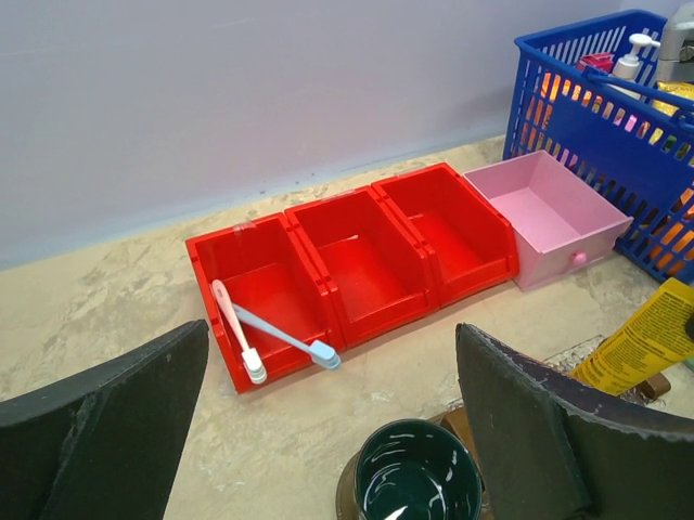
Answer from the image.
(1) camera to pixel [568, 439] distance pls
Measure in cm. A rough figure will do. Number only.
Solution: 7
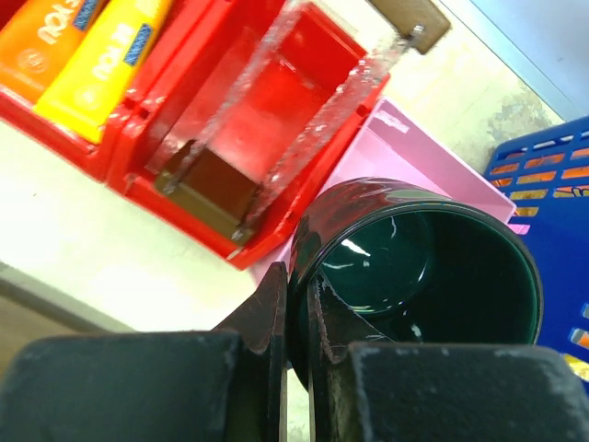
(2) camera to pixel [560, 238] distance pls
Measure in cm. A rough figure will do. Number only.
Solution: 25
